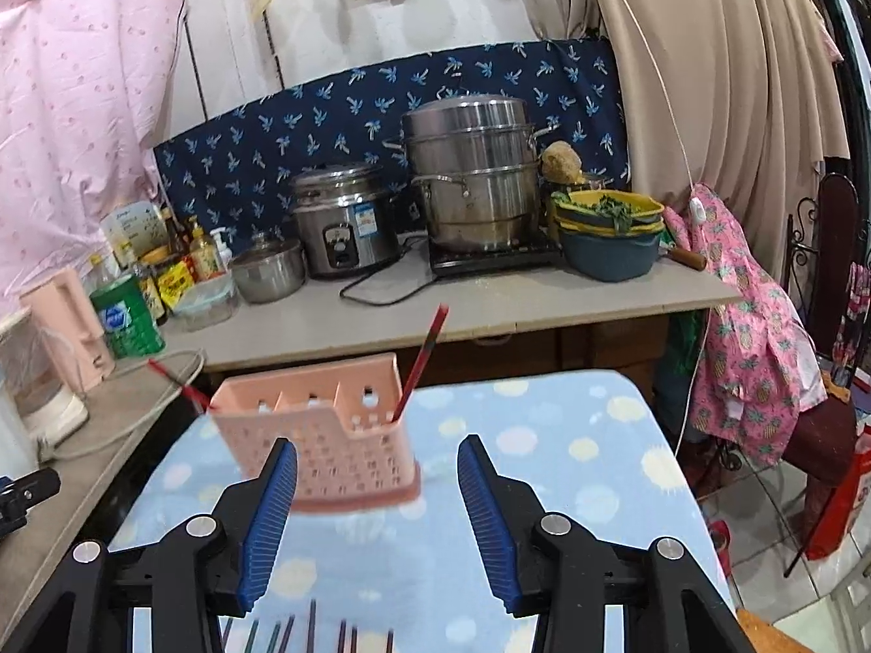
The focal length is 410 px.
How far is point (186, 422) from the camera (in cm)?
71.7
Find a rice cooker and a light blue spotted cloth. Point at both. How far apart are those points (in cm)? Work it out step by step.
Rice cooker: pixel (343, 205), depth ~ 86.2 cm
Light blue spotted cloth: pixel (579, 435), depth ~ 41.9 cm
Offset across the image ~ 51.9 cm
Depth offset = 86.2 - 41.9 = 44.3 cm
Total distance = sqrt(offset across the image**2 + depth offset**2) = sqrt(51.9**2 + 44.3**2) = 68.2 cm
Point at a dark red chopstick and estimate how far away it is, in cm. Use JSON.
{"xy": [415, 373], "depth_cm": 33.3}
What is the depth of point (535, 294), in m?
0.70
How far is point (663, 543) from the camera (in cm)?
6.1
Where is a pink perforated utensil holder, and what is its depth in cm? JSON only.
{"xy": [358, 462], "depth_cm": 37.5}
